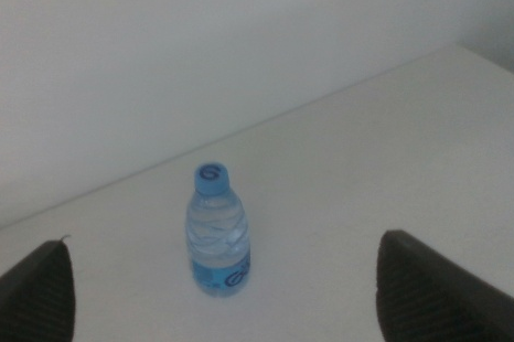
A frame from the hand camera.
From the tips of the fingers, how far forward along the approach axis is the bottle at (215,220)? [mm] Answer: The fingertips would draw level with the bottle at (215,220) after a forward move of 304 mm.
